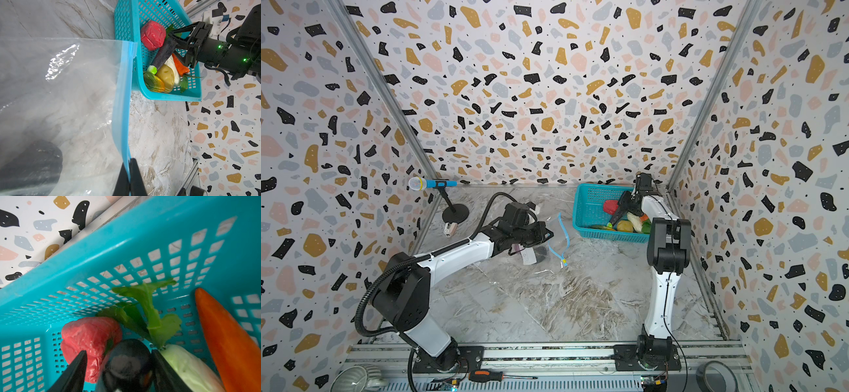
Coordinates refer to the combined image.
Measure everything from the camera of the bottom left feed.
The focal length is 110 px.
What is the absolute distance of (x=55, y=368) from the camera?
0.192 m

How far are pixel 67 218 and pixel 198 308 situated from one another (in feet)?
0.799

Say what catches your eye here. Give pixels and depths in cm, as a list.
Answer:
- aubergine (127, 365): 7.8 cm

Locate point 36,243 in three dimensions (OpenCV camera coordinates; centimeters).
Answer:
(-19.6, -9.9, 20.7)

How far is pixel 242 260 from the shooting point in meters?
0.081

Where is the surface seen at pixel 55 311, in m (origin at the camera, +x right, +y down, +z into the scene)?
(-0.091, 0.019, 0.124)

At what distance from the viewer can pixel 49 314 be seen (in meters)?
0.133

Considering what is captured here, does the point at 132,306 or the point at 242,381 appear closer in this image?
the point at 242,381

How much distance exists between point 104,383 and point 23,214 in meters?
0.247

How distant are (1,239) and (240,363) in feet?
1.149

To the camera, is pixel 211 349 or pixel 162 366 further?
pixel 211 349

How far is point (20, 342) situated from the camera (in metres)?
0.168

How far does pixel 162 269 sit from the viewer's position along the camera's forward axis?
78 mm

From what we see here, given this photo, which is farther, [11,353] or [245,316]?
[11,353]

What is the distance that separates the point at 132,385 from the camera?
0.237ft

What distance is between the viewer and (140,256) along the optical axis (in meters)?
0.062

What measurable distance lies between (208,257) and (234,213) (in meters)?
0.028

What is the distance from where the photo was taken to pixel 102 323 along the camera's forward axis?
4.86 inches
